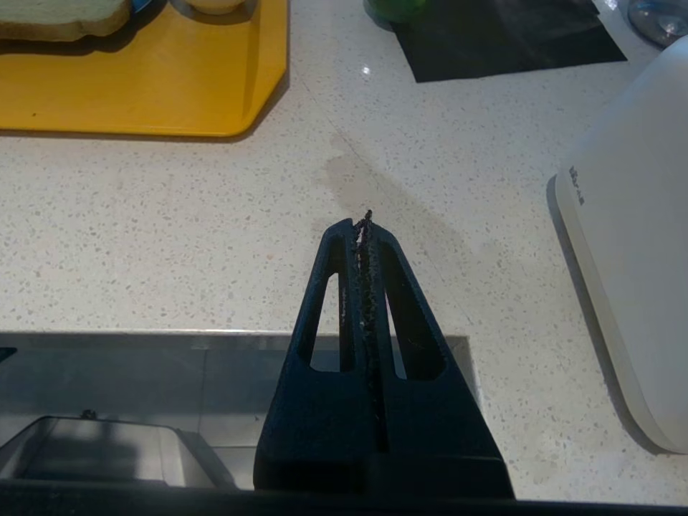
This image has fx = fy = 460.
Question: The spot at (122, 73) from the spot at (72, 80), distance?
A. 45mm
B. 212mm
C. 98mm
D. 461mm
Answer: A

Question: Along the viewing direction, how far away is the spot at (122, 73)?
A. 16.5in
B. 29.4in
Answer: A

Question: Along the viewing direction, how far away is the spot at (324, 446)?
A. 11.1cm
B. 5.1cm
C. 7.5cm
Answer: C

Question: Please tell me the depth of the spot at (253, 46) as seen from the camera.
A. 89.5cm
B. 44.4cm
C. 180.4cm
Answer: B

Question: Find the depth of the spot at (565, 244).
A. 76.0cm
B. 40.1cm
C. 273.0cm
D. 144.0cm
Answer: B

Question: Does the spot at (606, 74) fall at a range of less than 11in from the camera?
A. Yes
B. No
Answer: B

